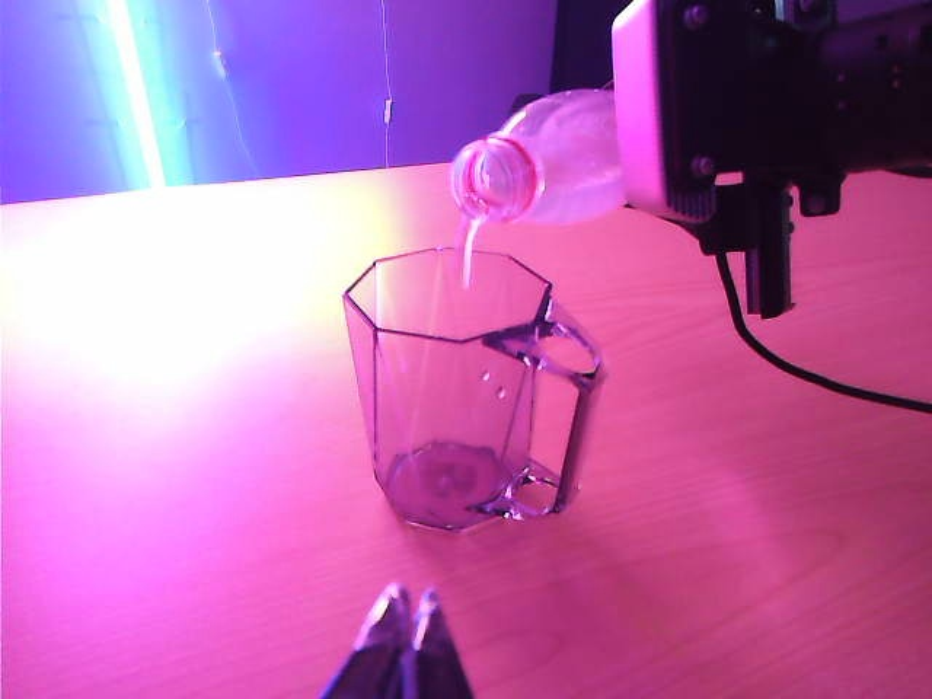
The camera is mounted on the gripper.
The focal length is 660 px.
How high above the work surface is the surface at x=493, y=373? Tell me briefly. Relative to the work surface, the height of the surface at x=493, y=373 is 9 centimeters.
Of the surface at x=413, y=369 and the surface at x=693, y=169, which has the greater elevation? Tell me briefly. Of the surface at x=413, y=369 and the surface at x=693, y=169, the surface at x=693, y=169 is higher.
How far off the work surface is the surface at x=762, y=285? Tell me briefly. Relative to the work surface, the height of the surface at x=762, y=285 is 9 centimeters.
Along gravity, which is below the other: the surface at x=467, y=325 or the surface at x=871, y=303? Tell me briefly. The one that's lower is the surface at x=871, y=303.
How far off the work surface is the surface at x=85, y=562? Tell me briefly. The surface at x=85, y=562 is 0 centimeters above the work surface.
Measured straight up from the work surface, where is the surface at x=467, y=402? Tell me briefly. The surface at x=467, y=402 is 7 centimeters above the work surface.
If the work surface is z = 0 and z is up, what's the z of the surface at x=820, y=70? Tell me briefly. Relative to the work surface, the height of the surface at x=820, y=70 is 18 centimeters.
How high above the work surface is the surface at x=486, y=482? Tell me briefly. The surface at x=486, y=482 is 3 centimeters above the work surface.
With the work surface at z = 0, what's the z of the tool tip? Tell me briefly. The fingertips are 14 centimeters off the work surface.
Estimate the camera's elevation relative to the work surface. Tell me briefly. The lens's height over the work surface is 22 centimeters.
